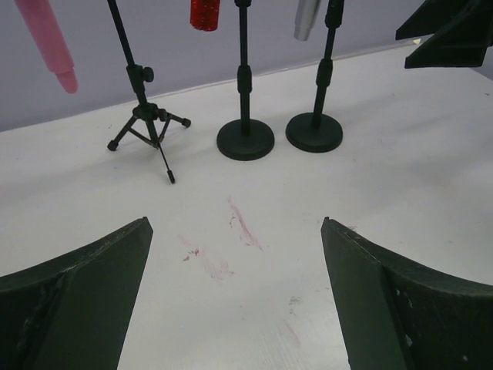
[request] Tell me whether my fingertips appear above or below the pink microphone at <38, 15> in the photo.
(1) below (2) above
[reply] (1) below
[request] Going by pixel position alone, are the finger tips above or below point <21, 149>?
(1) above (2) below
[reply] (2) below
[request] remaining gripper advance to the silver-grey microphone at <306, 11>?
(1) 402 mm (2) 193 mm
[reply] (1) 402 mm
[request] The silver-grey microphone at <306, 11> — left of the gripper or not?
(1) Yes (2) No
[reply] (2) No
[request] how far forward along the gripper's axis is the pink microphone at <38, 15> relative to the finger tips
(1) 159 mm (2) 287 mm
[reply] (2) 287 mm
